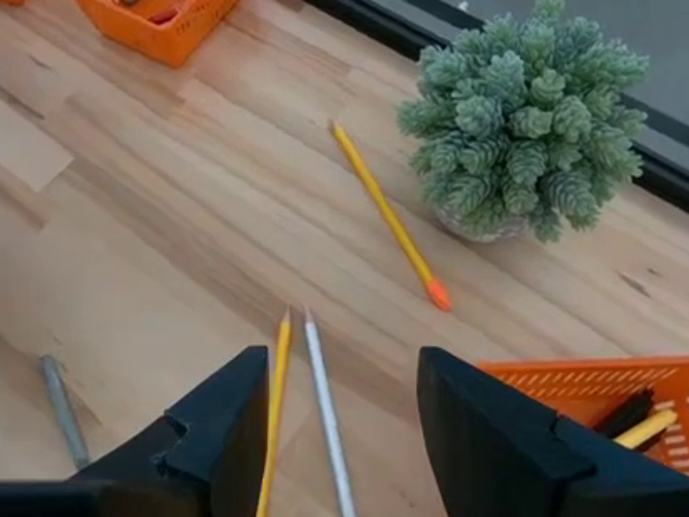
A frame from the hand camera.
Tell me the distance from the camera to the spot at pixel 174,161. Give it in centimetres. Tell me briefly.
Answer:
Estimated at 42.6 cm.
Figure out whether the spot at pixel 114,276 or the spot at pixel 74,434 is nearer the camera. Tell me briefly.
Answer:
The spot at pixel 74,434 is nearer the lens.
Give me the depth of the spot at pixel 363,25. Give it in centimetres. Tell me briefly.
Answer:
The camera is 49.7 cm from the spot at pixel 363,25.
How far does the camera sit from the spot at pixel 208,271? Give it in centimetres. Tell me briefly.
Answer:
About 38.7 cm from the camera.
